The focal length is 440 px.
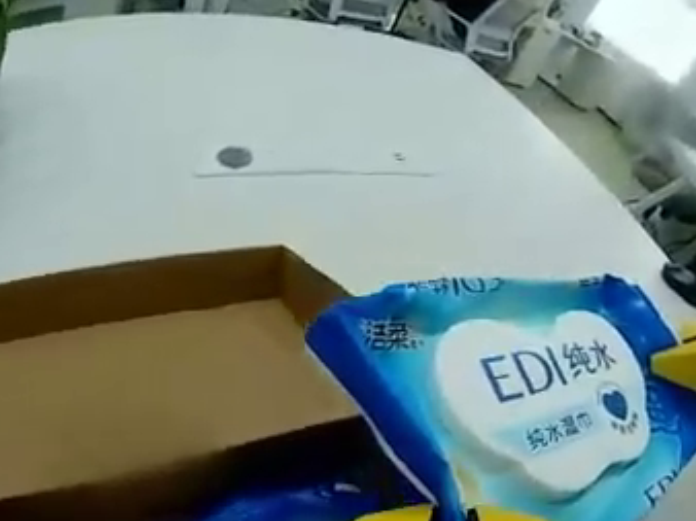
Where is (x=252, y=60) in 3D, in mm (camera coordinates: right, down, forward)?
(-176, -331, 665)

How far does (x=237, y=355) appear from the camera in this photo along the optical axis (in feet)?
0.80

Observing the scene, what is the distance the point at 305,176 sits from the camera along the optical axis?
47.3cm

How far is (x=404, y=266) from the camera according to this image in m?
0.41

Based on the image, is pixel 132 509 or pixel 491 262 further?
pixel 491 262

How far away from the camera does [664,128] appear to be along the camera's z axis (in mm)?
3318

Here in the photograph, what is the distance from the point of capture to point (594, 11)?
12.229ft

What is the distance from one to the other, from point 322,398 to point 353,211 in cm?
27.3

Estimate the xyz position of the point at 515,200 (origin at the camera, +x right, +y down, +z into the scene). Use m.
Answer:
(0.231, -0.087, 0.570)

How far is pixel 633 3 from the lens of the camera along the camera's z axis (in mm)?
3365

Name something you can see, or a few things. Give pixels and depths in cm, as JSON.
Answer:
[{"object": "open cardboard shoe box", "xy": [87, 367], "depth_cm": 22.0}]

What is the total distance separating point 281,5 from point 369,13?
61.3 cm

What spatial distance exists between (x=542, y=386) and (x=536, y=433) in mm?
18

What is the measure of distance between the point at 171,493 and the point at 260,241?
0.806 ft

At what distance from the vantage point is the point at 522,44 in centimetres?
305.1

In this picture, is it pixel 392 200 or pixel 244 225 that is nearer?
pixel 244 225

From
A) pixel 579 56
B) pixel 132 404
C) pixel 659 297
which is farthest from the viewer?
pixel 579 56

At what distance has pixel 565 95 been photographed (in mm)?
3934
